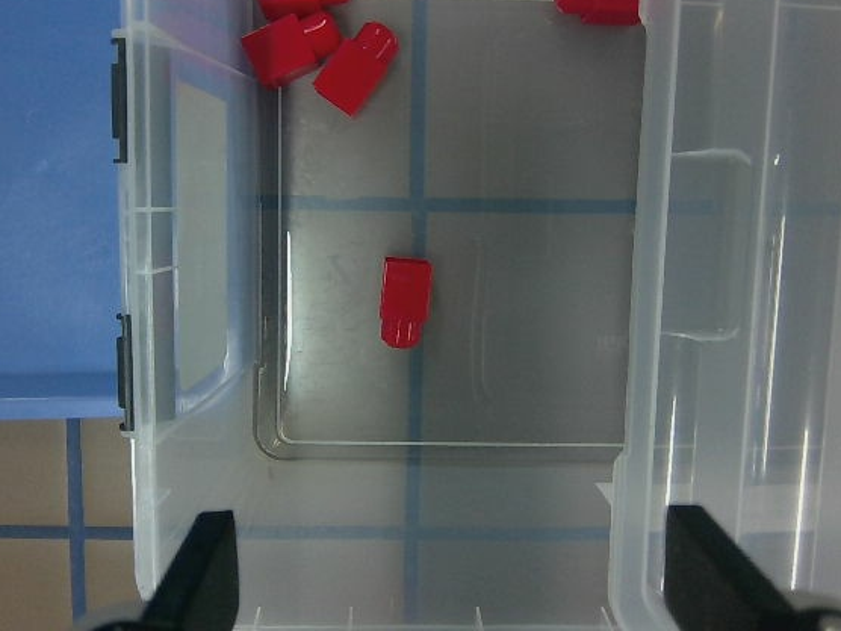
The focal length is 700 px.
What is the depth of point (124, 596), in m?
0.503
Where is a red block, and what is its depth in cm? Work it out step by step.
Pixel: (406, 291)
Edge pixels: (401, 346), (409, 259)
Apparent size = sqrt((409 - 401)^2 + (346 - 259)^2) = 87 px
Actual size ≈ 5.7 cm
Distance = focal length * actual size / apparent size = 700 * 5.7 / 87 = 45.9 cm
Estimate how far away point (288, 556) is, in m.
0.501
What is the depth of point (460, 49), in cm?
46.4
